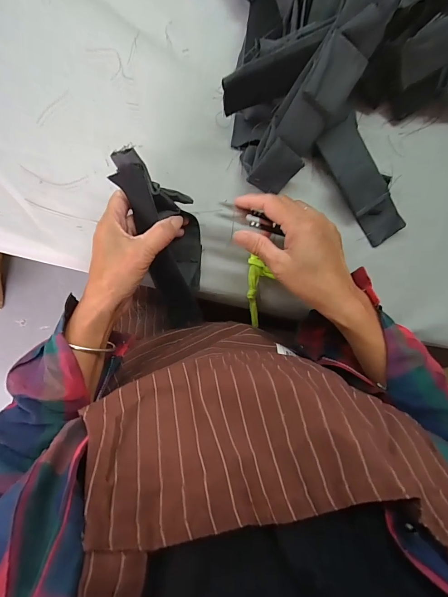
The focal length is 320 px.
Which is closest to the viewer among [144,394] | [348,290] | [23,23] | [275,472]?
[275,472]

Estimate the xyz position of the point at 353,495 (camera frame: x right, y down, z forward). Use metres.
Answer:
(0.061, 0.093, 0.152)

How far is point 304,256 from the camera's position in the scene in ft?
0.934

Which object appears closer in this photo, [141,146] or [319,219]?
[319,219]

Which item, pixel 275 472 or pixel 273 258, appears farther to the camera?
pixel 273 258

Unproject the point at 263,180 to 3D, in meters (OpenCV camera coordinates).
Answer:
(0.043, -0.129, 0.351)

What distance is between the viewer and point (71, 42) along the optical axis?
354 millimetres

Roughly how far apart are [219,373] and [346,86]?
300mm

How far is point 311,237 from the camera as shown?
284mm

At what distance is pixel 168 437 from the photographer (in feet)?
0.621

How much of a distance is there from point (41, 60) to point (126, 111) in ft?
0.340

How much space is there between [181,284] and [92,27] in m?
0.300

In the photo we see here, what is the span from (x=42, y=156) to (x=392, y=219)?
41.0 centimetres

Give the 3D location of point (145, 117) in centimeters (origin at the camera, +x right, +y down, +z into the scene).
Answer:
(-9.0, -20.8, 36.8)

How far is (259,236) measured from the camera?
30.8 cm

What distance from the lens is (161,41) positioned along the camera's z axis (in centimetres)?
36.0

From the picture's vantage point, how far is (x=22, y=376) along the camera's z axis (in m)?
0.291

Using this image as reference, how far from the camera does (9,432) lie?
0.262 metres

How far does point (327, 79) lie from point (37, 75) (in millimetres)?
312

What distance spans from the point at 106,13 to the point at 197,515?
478 millimetres

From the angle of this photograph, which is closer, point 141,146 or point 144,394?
point 144,394

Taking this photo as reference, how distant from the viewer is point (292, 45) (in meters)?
0.295

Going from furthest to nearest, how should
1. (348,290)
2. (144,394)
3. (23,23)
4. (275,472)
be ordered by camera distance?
(23,23) → (348,290) → (144,394) → (275,472)
